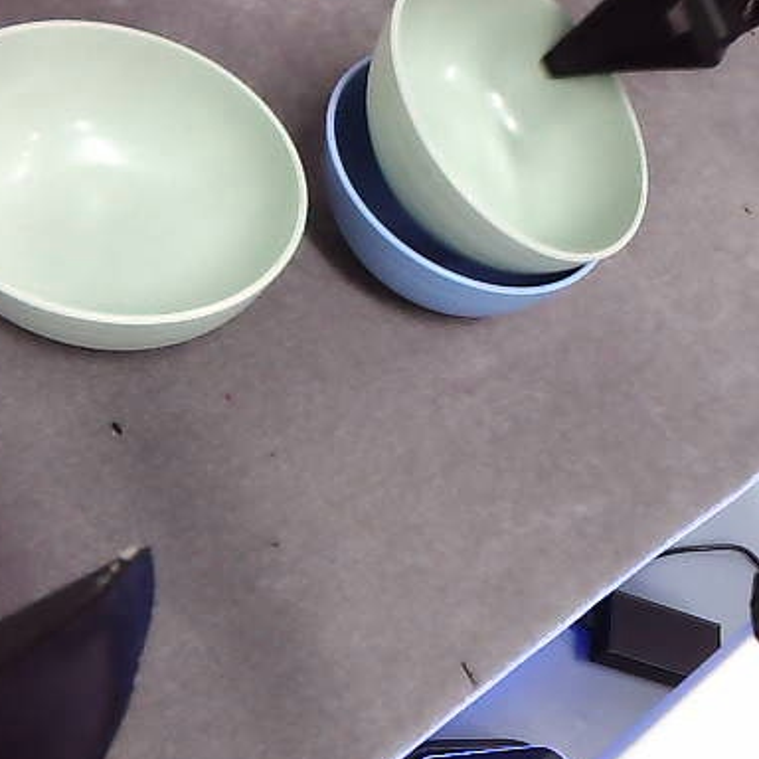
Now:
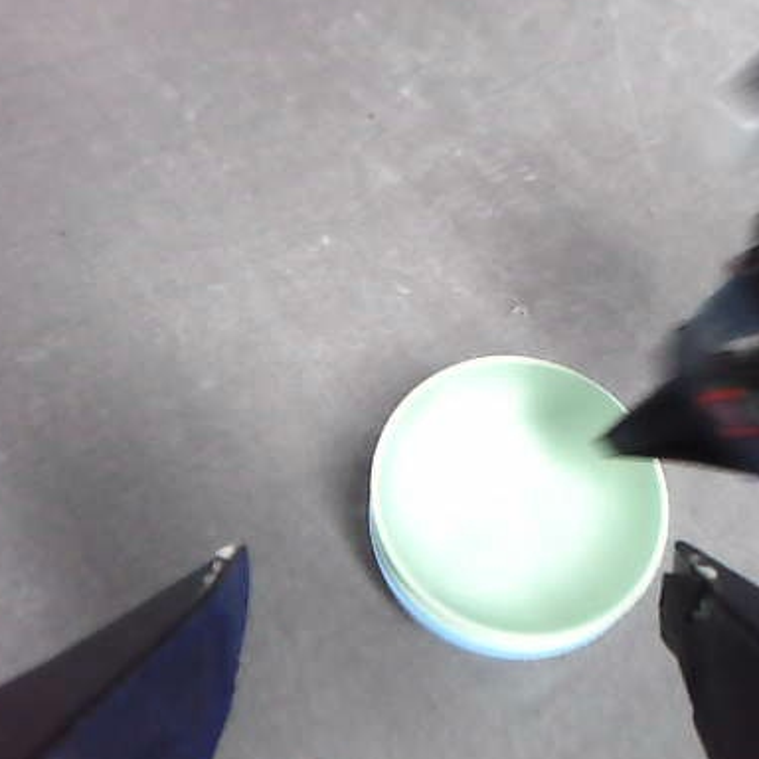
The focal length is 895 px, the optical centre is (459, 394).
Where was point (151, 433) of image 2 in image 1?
hidden
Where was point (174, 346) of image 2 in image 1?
out of view
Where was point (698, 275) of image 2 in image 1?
hidden
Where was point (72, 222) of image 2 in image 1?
out of view
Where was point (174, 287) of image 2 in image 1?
out of view
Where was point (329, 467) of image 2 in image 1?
hidden
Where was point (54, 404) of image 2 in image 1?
out of view
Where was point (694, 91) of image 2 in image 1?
out of view
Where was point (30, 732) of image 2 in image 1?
on the gripper
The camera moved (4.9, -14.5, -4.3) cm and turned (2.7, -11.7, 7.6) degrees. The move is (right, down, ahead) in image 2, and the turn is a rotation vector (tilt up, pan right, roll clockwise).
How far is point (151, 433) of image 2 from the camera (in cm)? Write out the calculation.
Same point in image 1: hidden, so can't triangulate
Estimated depth ≈ 48.7 cm
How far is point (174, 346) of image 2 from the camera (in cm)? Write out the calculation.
Same point in image 1: out of view, so can't triangulate
Estimated depth ≈ 52.0 cm
